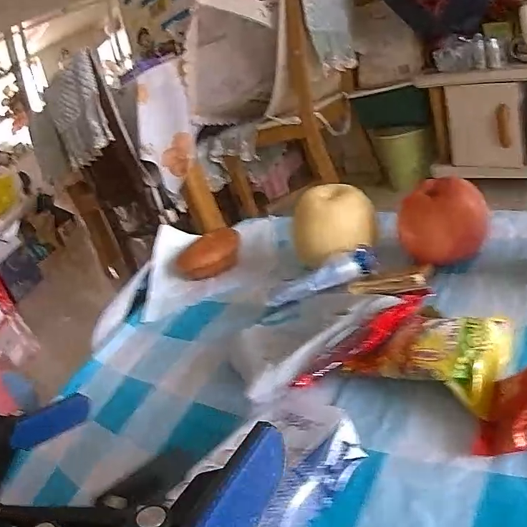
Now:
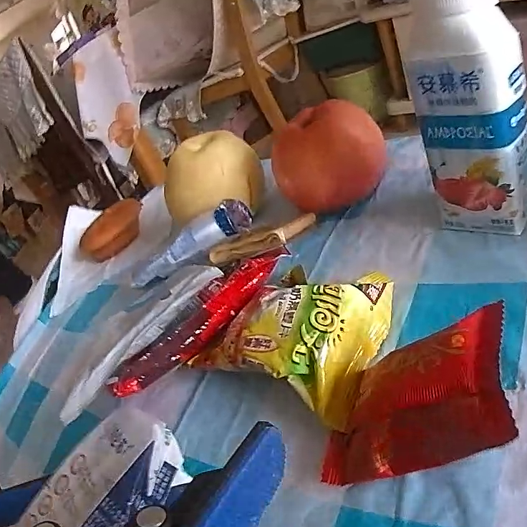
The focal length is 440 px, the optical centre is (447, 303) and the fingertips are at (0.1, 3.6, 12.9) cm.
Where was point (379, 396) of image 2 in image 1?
[521, 395]
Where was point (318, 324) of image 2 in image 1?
[473, 344]
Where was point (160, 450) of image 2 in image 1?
[339, 430]
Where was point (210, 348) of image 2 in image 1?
[373, 357]
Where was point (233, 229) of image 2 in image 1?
[367, 269]
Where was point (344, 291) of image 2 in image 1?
[487, 323]
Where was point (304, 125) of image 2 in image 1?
[430, 194]
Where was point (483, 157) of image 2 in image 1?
out of view
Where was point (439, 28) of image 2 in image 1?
out of view
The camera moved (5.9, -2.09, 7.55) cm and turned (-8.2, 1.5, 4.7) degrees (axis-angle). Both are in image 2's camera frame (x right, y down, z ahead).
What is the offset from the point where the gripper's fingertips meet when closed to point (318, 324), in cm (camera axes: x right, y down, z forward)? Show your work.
In image 1: (473, 344)
Lens distortion: small
With the camera's turn undone = (473, 344) rotated by (8.2, -1.5, -4.7) degrees = (462, 279)
Disparity in x = 462 − 318 = 144 px
Pixels from centre = 462 − 447 = 15 px
Depth = (focal length × move right − pixels from centre × move ahead) ÷ disparity = (440 × 5.9 − 15 × 7.55) ÷ 144 = (2596 − 113.25) ÷ 144 = 2482.75 ÷ 144 = 17.2 cm
Right of the camera ≈ -5.3 cm
Down from the camera ≈ 0.8 cm
From the fingertips = (right, down, depth) − fingertips = (-5.3, 0.8, 17.2) − (0.1, 3.6, 12.9) = (-5.4, -2.8, 4.3) cm
Is that point where the fingertips would close? no
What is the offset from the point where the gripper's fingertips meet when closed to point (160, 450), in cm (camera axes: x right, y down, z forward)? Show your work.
In image 1: (339, 430)
Lens distortion: too large to triangulate
Depth by eye ≈ 13.7 cm
Right of the camera ≈ -11.2 cm
Down from the camera ≈ 5.7 cm
From the fingertips = (right, down, depth) − fingertips = (-11.2, 5.7, 13.7) − (0.1, 3.6, 12.9) = (-11.3, 2.1, 0.8) cm
Is that point where the fingertips would close? no
